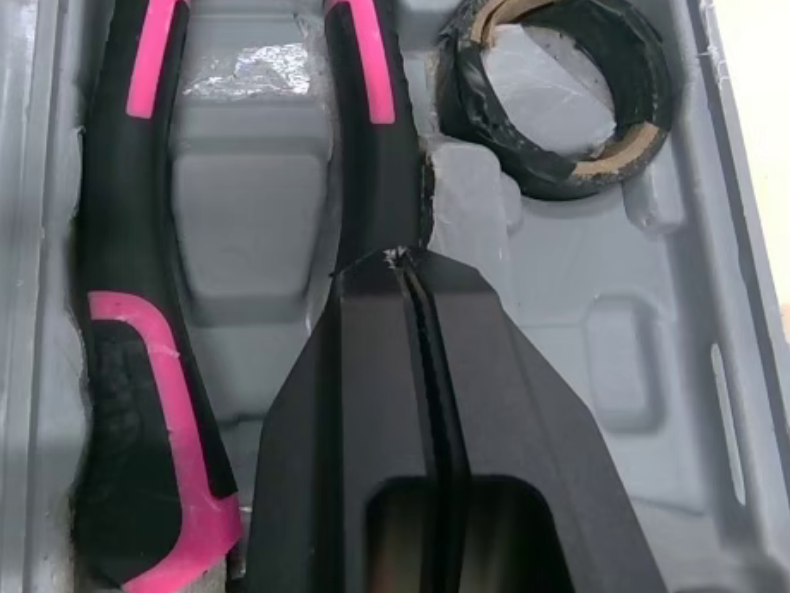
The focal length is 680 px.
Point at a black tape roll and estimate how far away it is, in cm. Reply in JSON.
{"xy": [612, 33], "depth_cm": 13.2}
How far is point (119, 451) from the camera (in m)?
0.095
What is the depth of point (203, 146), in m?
0.120
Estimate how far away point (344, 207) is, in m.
0.113
